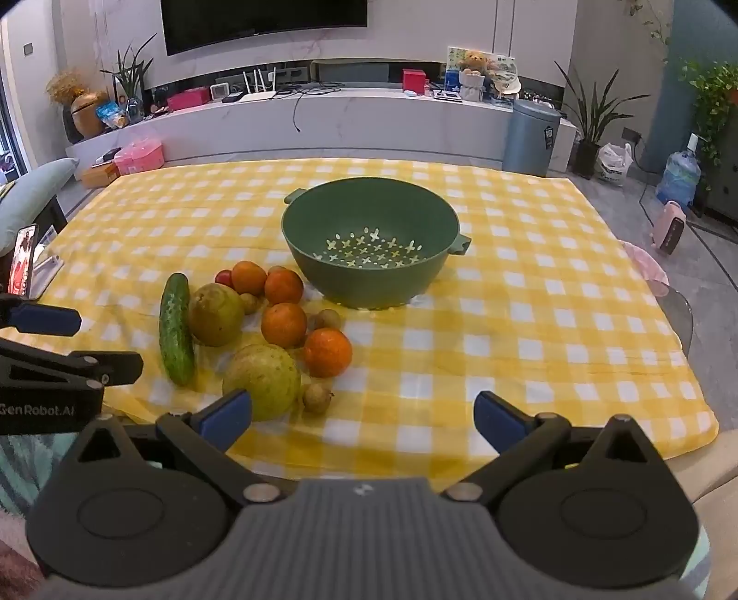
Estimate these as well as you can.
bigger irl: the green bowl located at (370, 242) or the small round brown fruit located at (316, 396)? the green bowl
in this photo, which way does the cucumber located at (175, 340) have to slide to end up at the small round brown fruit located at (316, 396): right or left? right
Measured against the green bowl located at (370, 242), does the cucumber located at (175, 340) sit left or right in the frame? left
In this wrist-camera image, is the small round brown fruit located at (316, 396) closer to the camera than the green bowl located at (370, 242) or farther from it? closer
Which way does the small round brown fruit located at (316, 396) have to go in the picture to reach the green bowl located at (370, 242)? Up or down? up
